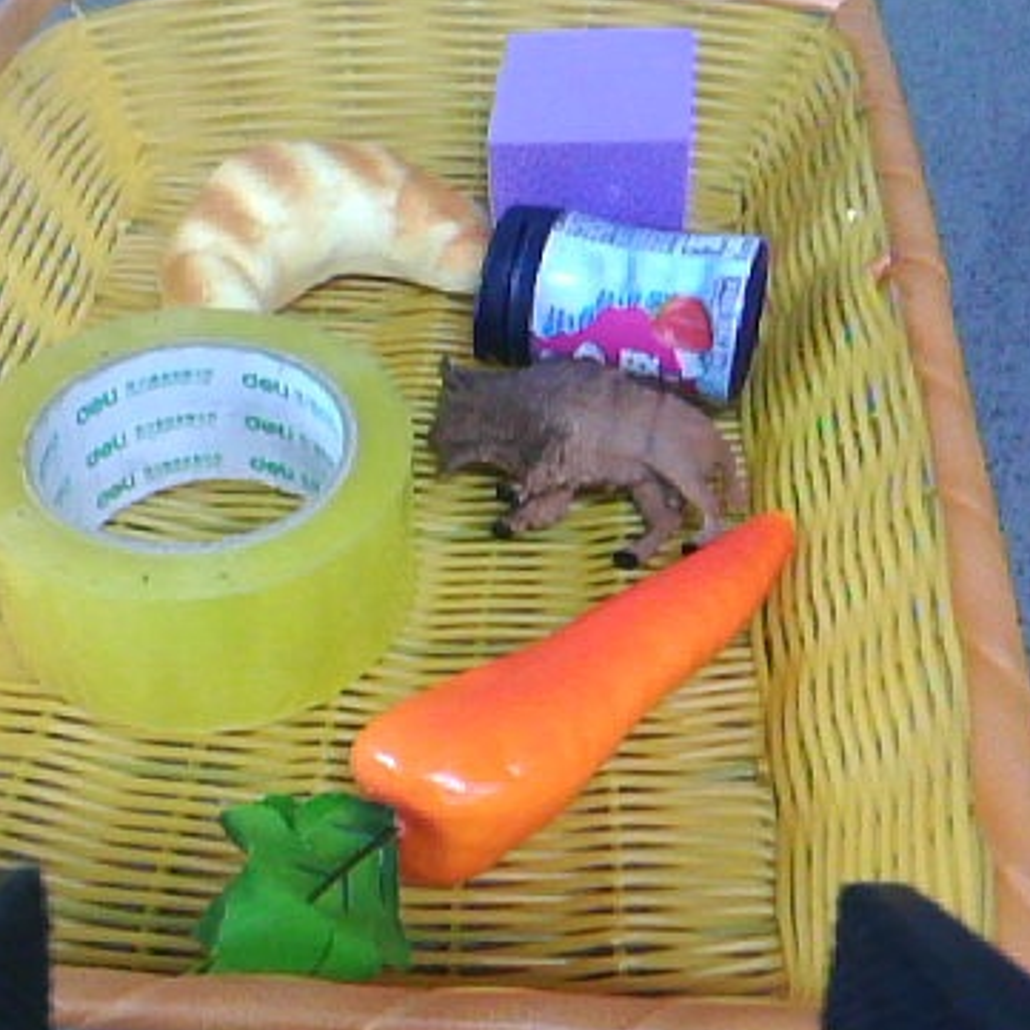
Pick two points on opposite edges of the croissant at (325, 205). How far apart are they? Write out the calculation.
Real size ~ 4.3 cm
Edge pixels: (325, 144), (325, 283)
Size in pixels = 283 - 144 = 139 px
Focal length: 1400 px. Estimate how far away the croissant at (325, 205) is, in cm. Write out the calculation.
Depth = focal length * real size / size in pixels = 1400 * 4.3 / 139 = 43.3 cm
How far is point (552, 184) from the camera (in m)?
0.421
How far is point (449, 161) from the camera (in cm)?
48.7
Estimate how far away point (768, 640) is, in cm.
35.6
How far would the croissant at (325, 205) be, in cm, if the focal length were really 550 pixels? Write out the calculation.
Depth = focal length * real size / size in pixels = 550 * 4.3 / 139 = 17.0 cm
